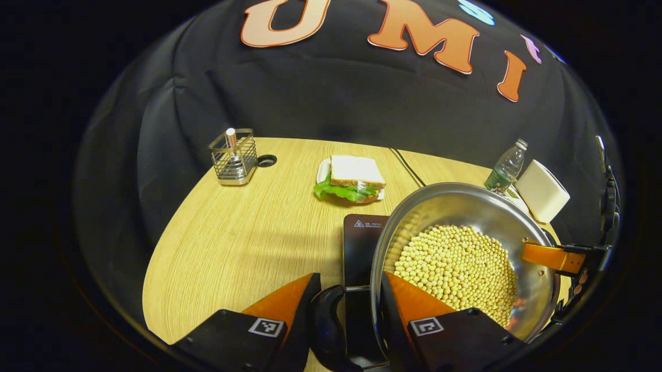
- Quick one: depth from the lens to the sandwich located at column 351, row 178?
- Along the camera's viewing axis, the sandwich located at column 351, row 178 is 12.3 inches out.
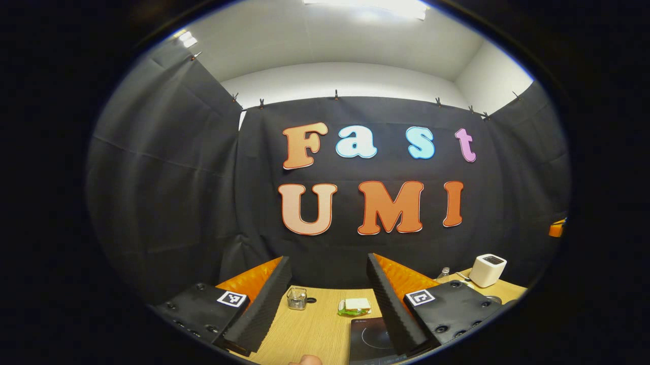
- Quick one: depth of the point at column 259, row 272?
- Along the camera's viewing axis, the point at column 259, row 272 is 3.9 inches out.
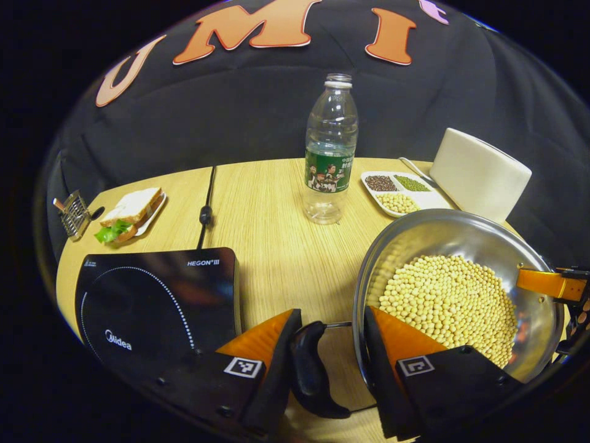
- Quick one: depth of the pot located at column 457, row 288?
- Along the camera's viewing axis, the pot located at column 457, row 288 is 5.9 inches out.
